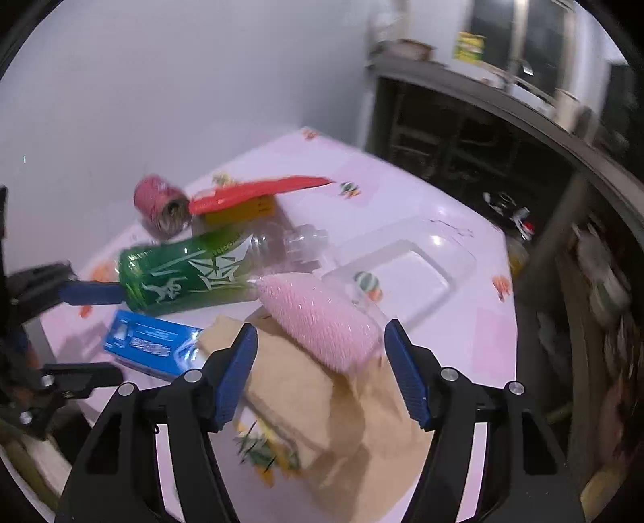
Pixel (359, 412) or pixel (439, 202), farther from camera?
It's pixel (439, 202).
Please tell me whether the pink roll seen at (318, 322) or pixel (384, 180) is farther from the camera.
Pixel (384, 180) is the more distant one.
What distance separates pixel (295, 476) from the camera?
Approximately 142 mm.
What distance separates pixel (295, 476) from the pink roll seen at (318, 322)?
It comes to 132 mm.
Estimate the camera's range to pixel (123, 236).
It's 304 mm away.
